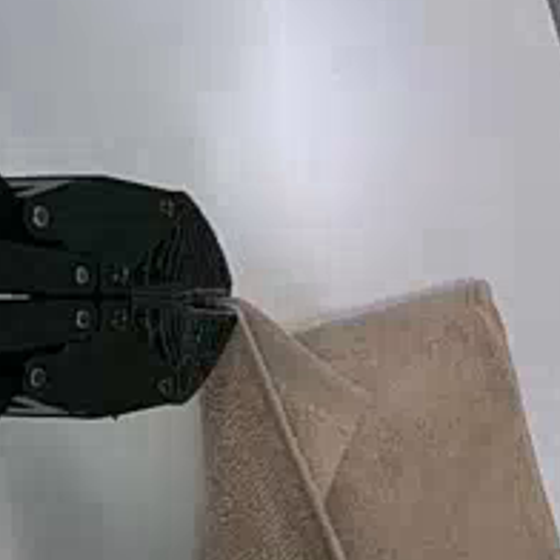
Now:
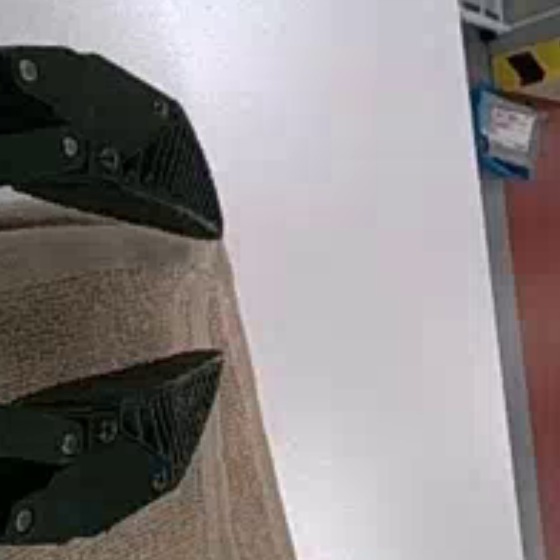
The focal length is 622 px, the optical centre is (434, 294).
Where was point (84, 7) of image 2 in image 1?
[395, 211]
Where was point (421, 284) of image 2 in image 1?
out of view
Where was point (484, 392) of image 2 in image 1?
out of view
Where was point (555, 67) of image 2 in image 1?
out of view
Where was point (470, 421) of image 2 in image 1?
out of view
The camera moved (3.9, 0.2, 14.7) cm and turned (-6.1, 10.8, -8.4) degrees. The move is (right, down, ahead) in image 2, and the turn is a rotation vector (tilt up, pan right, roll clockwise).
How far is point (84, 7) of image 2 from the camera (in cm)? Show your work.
Same point in image 1: (395, 211)
Lens distortion: small
Without the rotation = (395, 211) rotated by (6.1, -10.8, 8.4) degrees = (291, 125)
Disparity in x = 291 - 84 = 207 px
Pixels from centre = 291 - 434 = -143 px
Depth = (focal length · move right - pixels from centre · move ahead) / disparity = (622 · 3.9 - (-143) · 14.7) / 207 = (2425.8 - (-2102.1)) / 207 = 4527.9 / 207 = 21.9 cm
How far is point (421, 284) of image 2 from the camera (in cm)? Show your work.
Same point in image 1: out of view, so can't triangulate
Depth by eye ≈ 34.7 cm
